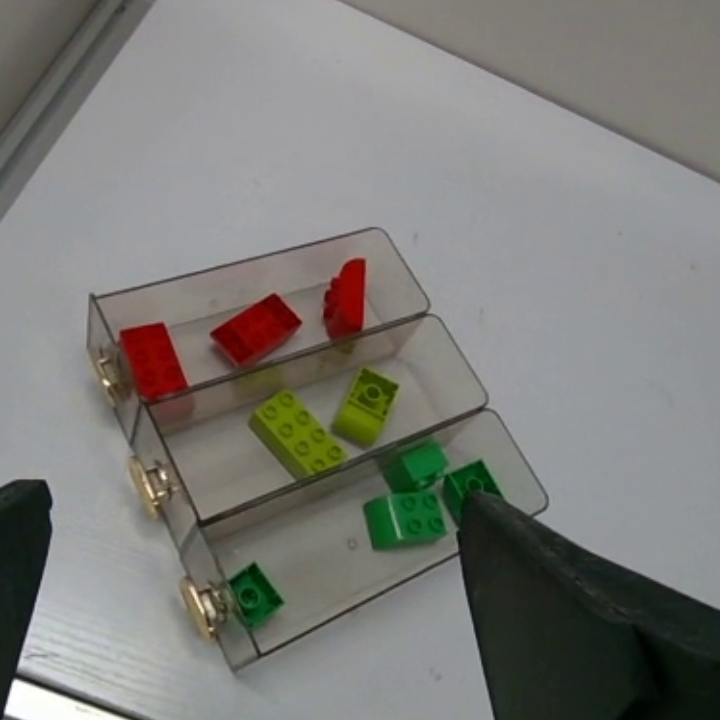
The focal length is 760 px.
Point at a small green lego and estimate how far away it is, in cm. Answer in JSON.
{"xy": [403, 520], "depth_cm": 50.1}
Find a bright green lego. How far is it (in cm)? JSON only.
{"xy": [283, 424], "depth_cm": 50.7}
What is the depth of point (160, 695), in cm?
43.5
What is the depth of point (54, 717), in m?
0.418
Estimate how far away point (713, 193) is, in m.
0.790
